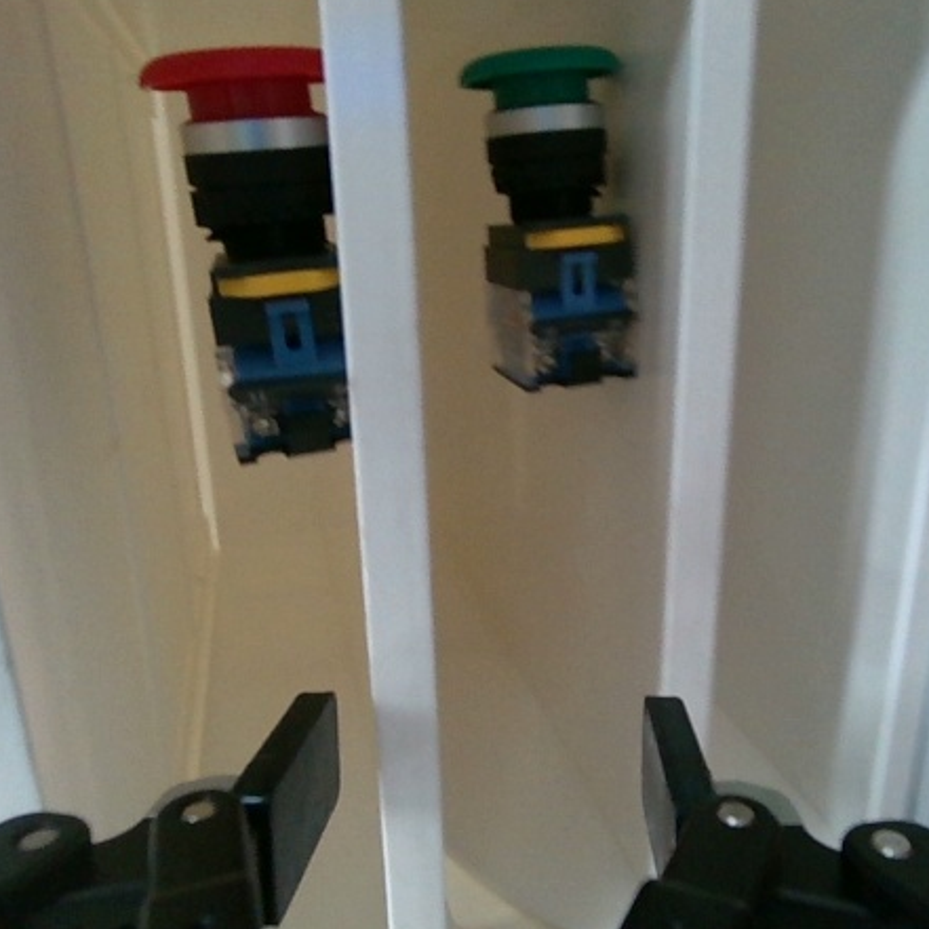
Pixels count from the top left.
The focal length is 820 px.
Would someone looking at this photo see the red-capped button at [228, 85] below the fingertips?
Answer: No.
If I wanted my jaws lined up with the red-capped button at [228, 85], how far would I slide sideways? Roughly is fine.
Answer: 5 cm left.
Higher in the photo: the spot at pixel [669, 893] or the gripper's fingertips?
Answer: The gripper's fingertips.
